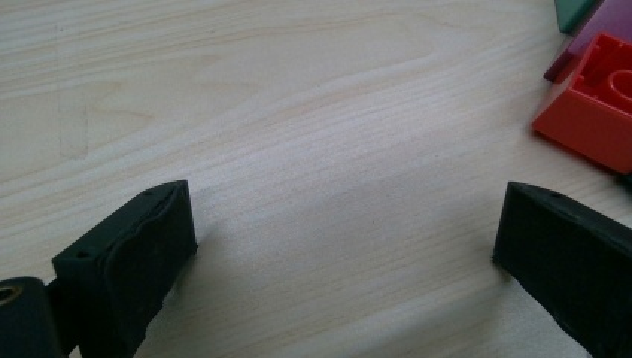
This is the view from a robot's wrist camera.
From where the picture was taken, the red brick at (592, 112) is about 0.096 m away.
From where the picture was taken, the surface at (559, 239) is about 0.067 m away.
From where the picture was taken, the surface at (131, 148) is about 0.116 m away.
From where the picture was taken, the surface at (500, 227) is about 0.084 m away.
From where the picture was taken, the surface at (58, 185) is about 0.110 m away.
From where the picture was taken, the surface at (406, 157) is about 0.113 m away.
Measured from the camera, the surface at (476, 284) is 0.094 m away.
